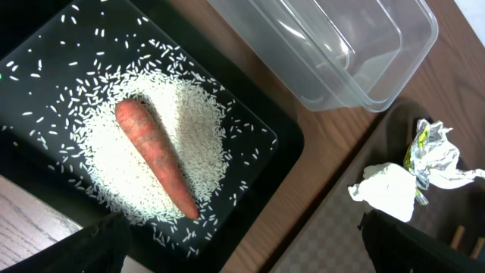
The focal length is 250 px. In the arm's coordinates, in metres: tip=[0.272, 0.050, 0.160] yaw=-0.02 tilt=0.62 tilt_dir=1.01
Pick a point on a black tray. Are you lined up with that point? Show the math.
Black tray: at (24, 159)
Where the gripper would land if lowered vertically: (187, 180)
Gap right in the picture: about -0.137 m
Gap up in the picture: about 0.020 m
Picture right, in the arm's axes = (cos(yaw), sin(yaw)) = (cos(-0.02), sin(-0.02)) = (1.000, -0.020)
Picture up, in the arm's axes = (-sin(yaw), cos(yaw)) = (0.020, 1.000)
Move = gap right * picture right + gap up * picture up = -0.137 * (1.000, -0.020) + 0.020 * (0.020, 1.000) = (-0.137, 0.023) m
Goal = tip + move = (0.272, 0.050) + (-0.137, 0.023) = (0.135, 0.073) m
Length of the move = sqrt((-0.137)^2 + 0.023^2) = 0.139 m
Lined up (within 0.02 m)? 0.139 >= 0.02, so no
